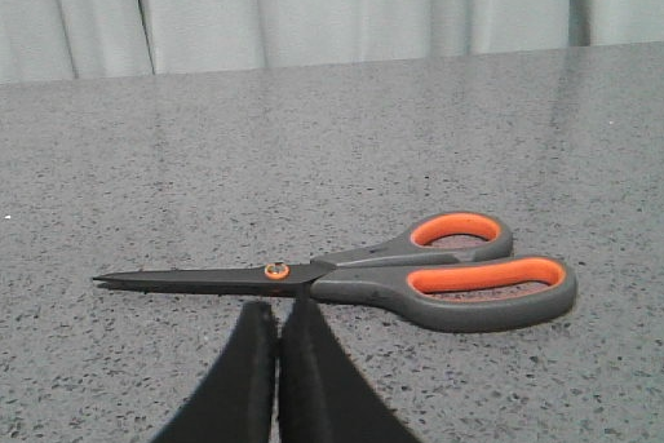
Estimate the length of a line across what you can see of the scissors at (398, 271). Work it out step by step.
Real span ~ 18.5 cm
Opposite edges: (133, 271), (572, 271)
Span in the image = 572 - 133 = 439 px
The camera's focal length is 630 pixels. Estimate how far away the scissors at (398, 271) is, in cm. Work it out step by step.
Distance from the camera = focal length * real span / span in the image = 630 * 18.5 / 439 = 26.5 cm
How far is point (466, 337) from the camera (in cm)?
24.1
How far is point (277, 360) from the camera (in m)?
0.10
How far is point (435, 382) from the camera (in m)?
0.22
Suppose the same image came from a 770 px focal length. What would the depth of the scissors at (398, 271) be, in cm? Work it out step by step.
Distance from the camera = focal length * real span / span in the image = 770 * 18.5 / 439 = 32.4 cm
